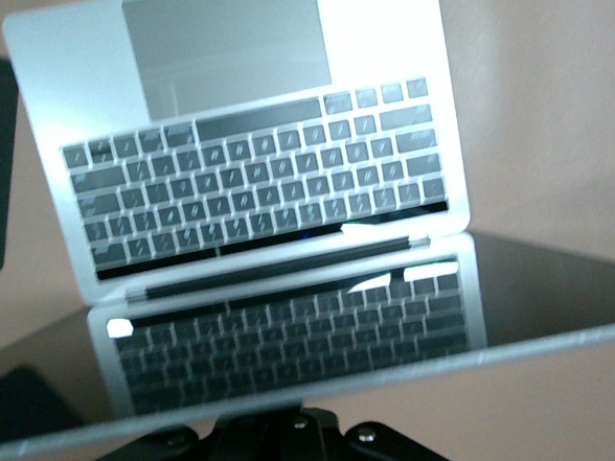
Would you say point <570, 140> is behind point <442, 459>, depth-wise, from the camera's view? Yes
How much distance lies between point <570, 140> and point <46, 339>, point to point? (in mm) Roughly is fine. The direct distance between point <570, 140> and point <46, 339> works out to 429 millimeters.
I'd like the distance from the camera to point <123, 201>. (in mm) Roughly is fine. The distance from the camera to point <123, 201> comes out to 302 millimeters.
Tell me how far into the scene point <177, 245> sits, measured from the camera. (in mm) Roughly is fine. The depth of point <177, 245> is 306 millimeters.
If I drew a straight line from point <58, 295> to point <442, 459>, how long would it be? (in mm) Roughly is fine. The real-world distance between point <58, 295> and point <442, 459> is approximately 313 millimeters.
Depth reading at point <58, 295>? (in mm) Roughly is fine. The depth of point <58, 295> is 313 millimeters.
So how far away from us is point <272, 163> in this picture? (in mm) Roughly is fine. From the look of it, point <272, 163> is 301 millimeters from the camera.
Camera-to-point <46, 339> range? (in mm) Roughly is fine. The z-distance from the camera to point <46, 339> is 308 millimeters.
